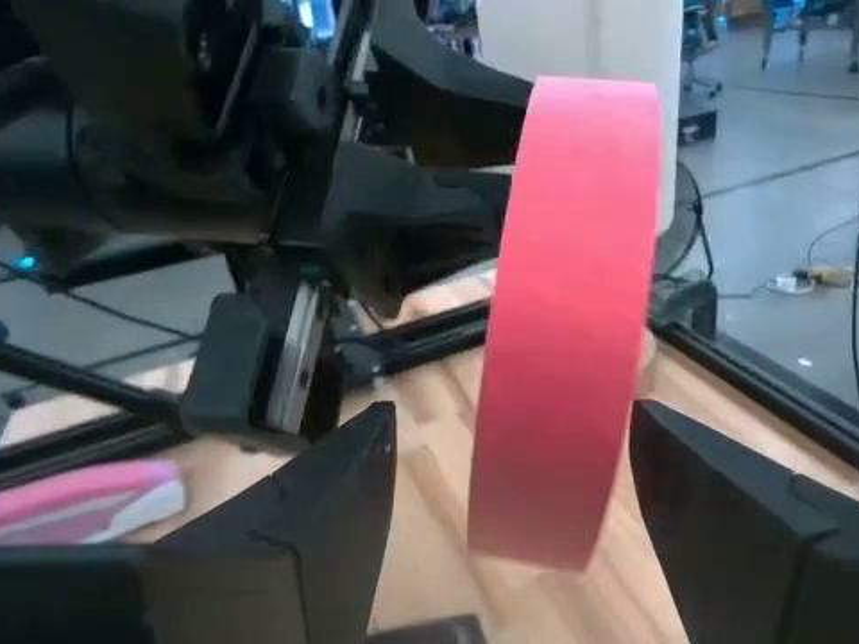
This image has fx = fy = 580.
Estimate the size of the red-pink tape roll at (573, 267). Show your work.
Physical size: about 8.9 cm
Edges: (532, 562), (601, 80)
Size in pixels = sqrt((601 - 532)^2 + (562 - 80)^2) = 487 px
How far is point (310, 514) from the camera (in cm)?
6.3
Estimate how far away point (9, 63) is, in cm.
16.8
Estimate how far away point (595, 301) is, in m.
0.08
